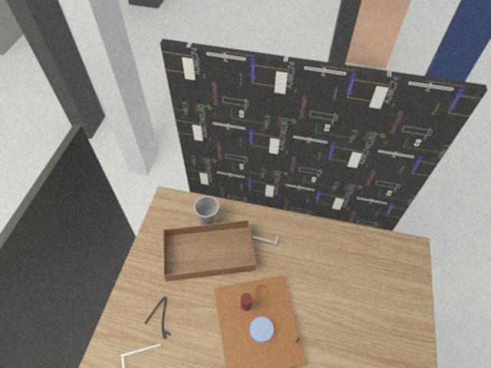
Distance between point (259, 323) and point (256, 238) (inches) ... 8.3
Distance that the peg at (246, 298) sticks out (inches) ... 1.8
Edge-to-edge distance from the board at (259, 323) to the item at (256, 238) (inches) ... 3.1
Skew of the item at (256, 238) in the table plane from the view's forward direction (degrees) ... 74
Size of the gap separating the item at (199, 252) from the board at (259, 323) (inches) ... 1.0
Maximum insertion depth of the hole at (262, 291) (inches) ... 0.3
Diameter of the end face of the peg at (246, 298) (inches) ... 1.0
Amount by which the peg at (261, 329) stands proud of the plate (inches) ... 0.4
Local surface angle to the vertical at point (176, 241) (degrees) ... 90
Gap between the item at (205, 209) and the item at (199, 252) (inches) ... 0.3
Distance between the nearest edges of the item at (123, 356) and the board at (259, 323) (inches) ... 5.1
